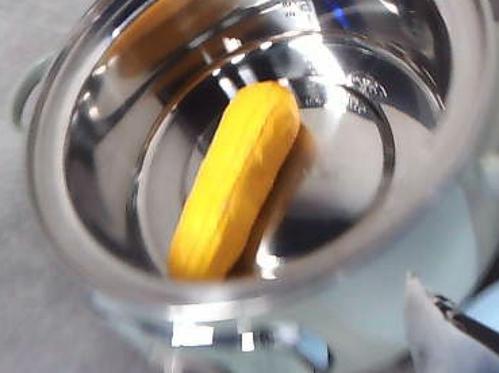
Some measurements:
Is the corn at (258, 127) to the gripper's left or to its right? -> right
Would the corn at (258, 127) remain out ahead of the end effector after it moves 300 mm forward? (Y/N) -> N.
